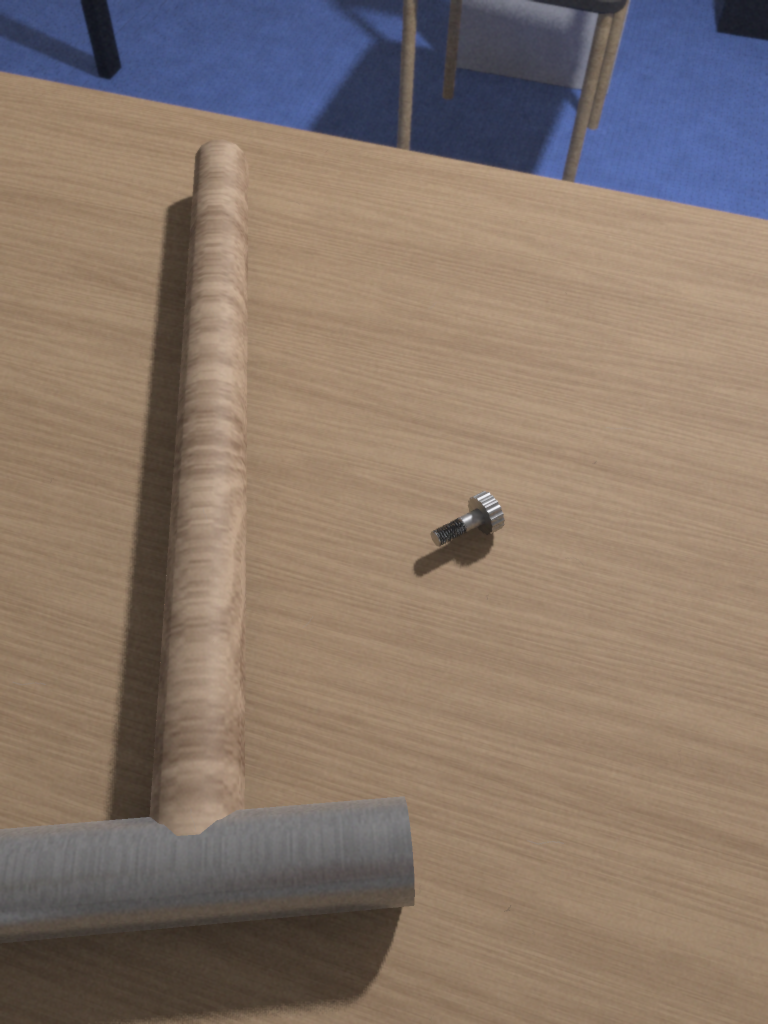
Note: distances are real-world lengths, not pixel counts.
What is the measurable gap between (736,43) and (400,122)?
1.20 meters

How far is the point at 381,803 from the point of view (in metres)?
0.22

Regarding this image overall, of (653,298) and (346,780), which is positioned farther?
(653,298)

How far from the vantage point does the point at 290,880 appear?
0.21m

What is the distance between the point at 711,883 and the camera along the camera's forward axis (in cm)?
23.2

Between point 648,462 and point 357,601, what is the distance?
12.4 centimetres

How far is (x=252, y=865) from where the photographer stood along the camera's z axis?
0.21 metres

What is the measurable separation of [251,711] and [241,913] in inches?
2.44

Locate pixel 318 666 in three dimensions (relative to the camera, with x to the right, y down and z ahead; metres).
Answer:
(-0.020, 0.048, 0.266)

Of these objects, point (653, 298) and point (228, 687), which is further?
point (653, 298)

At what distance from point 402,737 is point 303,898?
0.06 metres

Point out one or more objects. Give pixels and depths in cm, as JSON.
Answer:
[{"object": "hammer", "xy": [203, 684], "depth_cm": 23.4}]

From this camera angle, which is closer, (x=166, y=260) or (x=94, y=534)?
(x=94, y=534)

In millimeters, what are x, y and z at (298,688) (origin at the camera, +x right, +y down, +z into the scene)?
(-26, 54, 262)

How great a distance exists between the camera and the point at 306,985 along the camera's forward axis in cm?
21.5

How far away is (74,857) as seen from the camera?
20.6 cm

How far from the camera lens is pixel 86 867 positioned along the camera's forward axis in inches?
8.07

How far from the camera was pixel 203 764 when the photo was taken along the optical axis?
0.727 ft
